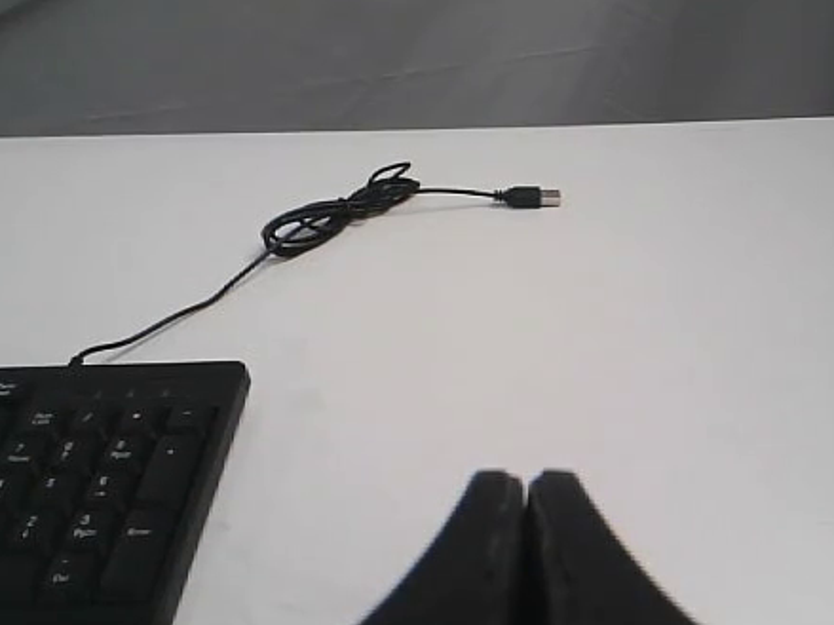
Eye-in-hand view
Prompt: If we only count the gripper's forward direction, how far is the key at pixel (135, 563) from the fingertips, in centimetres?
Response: The remaining forward travel before the fingers are even with the key at pixel (135, 563) is 16.5 centimetres.

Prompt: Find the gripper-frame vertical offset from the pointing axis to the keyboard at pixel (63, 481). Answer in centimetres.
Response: For the arm to point straight at the keyboard at pixel (63, 481), its up/down shift in gripper coordinates is 9.8 centimetres down.

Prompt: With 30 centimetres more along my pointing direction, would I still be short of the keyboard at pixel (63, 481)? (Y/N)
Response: N

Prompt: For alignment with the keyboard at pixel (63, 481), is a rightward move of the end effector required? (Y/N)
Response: N

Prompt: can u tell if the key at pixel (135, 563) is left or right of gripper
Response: Horizontally, the key at pixel (135, 563) is offset from the gripper to the left.

